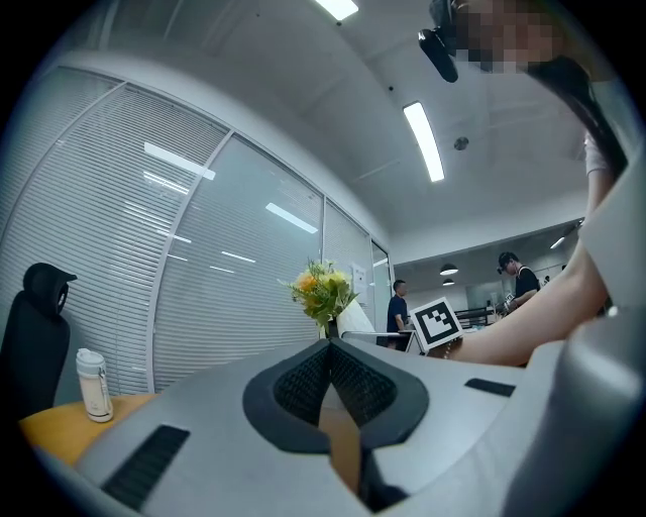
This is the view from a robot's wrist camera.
(1) Estimate depth: the flowers at (324, 290). Answer in meters. Answer in JSON.
Solution: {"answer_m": 0.300}
(2) How far from the camera would you say the spot at pixel (429, 205) is? Answer in meters. Answer in JSON.
Solution: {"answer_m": 2.720}
(3) I need to know if the spot at pixel (253, 144) is closer than 0.5 m to the camera. Answer in JSON.
Solution: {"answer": false}
(4) Give the depth of the spot at pixel (191, 245) relative to the camera. Answer in meters. Answer in JSON.
Solution: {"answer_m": 0.622}
(5) Judging from the image, how far is the spot at pixel (191, 245) from the flowers at (324, 290)? Answer in meters. Answer in JSON.
Solution: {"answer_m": 0.758}
(6) Tell me how far it is between the spot at pixel (253, 144) and the spot at pixel (217, 223). Answer in meters. Answer in JSON.
Solution: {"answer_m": 0.775}
(7) What's the z-distance of the spot at pixel (217, 223) from the camera? Answer in meters. Answer in JSON.
Solution: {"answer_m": 0.745}
